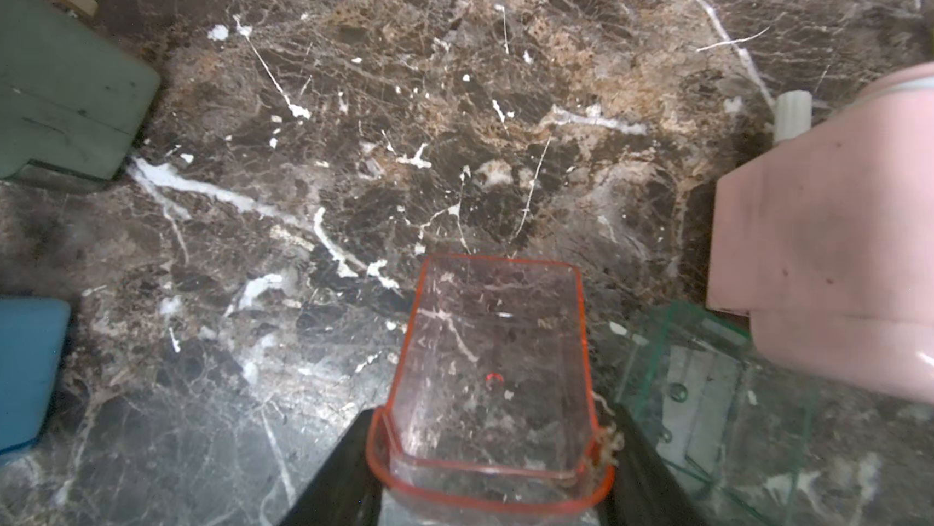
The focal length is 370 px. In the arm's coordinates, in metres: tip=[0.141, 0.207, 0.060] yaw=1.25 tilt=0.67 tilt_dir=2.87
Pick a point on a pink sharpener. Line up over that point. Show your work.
Pink sharpener: pixel (878, 261)
Spot straight below the gripper: (499, 384)
Offset right in the image: about 0.082 m
Offset up in the image: about 0.038 m
Image right, in the arm's axes = (cos(yaw), sin(yaw)) = (cos(1.25), sin(1.25)) = (0.315, 0.949)
Image up, in the arm's axes = (-sin(yaw), cos(yaw)) = (-0.949, 0.315)
Move = offset right * image right + offset up * image up = 0.082 * (0.315, 0.949) + 0.038 * (-0.949, 0.315) = (-0.010, 0.090) m
Goal = tip + move = (0.141, 0.207) + (-0.010, 0.090) = (0.131, 0.297) m
Length of the move = sqrt((-0.010)^2 + 0.090^2) = 0.091 m
Lined up to begin with (within 0.02 m)? 0.091 >= 0.02, so no
